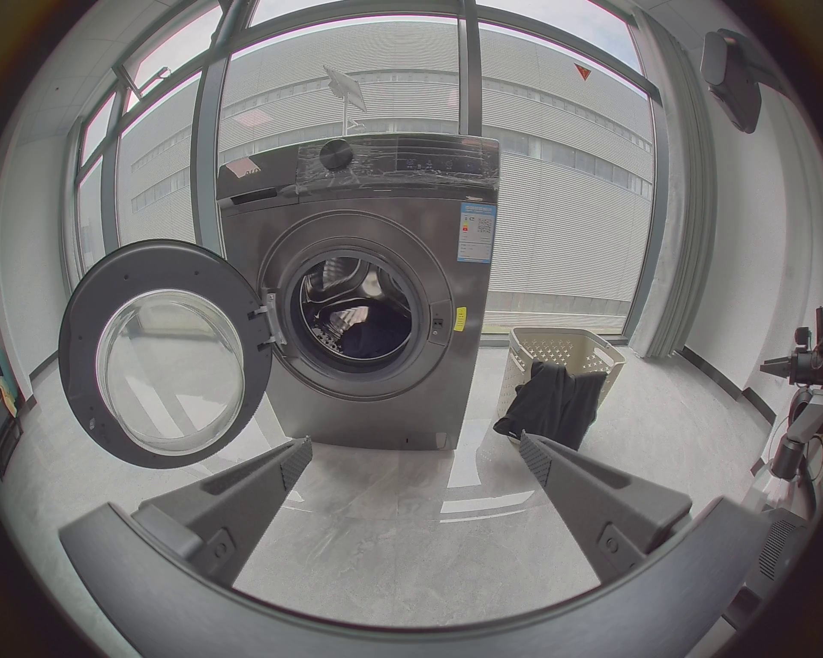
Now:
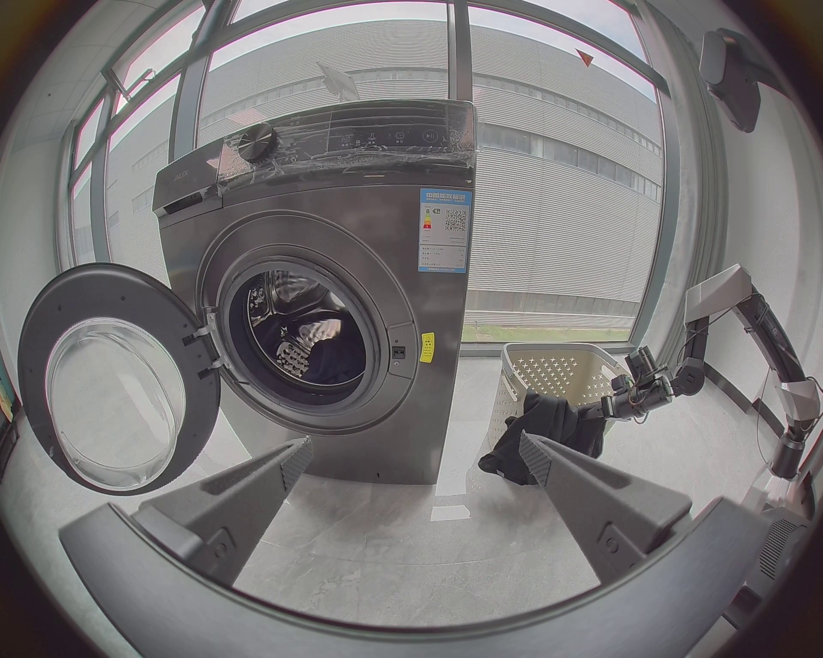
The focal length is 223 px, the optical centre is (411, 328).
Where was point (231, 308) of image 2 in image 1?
[294, 289]
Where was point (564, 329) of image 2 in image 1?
[561, 322]
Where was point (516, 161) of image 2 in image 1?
[516, 164]
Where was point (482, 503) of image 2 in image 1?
[496, 465]
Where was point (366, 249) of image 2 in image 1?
[420, 244]
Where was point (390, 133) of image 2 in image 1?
[442, 161]
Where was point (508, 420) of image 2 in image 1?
[517, 388]
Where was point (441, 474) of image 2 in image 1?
[460, 440]
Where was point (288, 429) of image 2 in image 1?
[331, 399]
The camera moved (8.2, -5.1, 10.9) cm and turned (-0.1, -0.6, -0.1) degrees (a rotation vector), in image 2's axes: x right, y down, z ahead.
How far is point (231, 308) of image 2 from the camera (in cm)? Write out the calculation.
Match in image 1: (294, 289)
Lens distortion: too large to triangulate
Depth ≈ 34.2 cm
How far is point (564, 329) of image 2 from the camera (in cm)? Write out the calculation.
Match in image 1: (561, 322)
Lens distortion: too large to triangulate
Depth ≈ 123.1 cm
